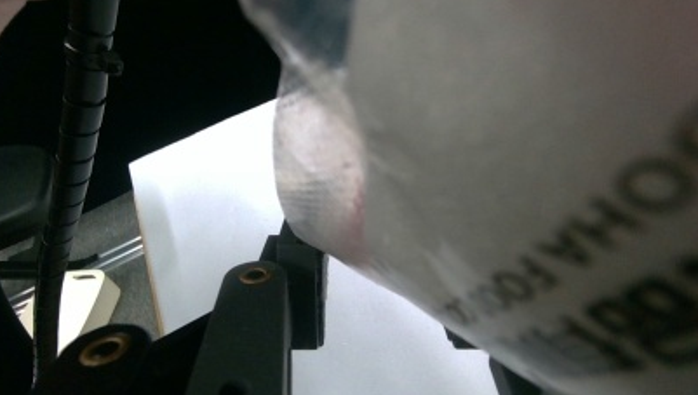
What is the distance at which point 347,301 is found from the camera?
0.23 m

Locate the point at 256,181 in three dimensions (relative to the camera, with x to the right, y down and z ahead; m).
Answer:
(-0.077, -0.013, 0.314)

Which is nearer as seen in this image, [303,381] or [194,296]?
[303,381]

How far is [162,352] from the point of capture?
6.8 centimetres

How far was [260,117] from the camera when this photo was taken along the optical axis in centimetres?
37.0

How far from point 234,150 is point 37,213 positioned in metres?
0.16

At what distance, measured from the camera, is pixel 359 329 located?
0.717ft

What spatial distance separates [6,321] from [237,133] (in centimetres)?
22.9

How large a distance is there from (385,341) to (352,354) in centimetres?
2.0

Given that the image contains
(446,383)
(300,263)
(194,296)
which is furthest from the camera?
(194,296)

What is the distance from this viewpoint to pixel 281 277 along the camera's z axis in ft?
0.27

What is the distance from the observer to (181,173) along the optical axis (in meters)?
0.34

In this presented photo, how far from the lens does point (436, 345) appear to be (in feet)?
0.67

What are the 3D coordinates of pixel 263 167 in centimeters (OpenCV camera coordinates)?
(-7.3, -2.5, 32.3)

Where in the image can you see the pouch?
(540,162)

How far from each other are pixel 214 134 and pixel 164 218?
10.0cm

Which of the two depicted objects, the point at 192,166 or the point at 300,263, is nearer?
the point at 300,263

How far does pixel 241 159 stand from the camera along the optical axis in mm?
335
